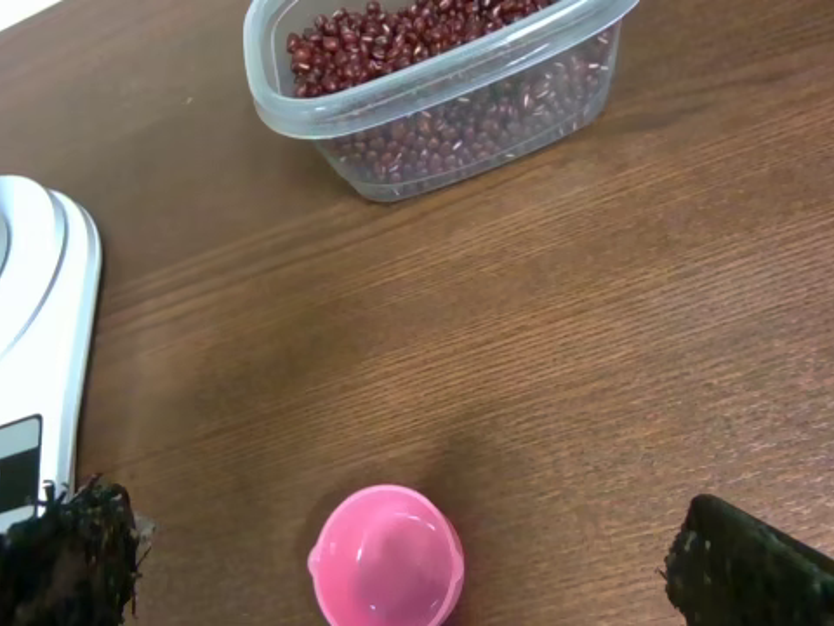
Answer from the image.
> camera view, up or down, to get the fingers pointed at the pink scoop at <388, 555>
Down, toward the pink scoop at <388, 555>.
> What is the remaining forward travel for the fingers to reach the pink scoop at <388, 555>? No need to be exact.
Approximately 6 cm.
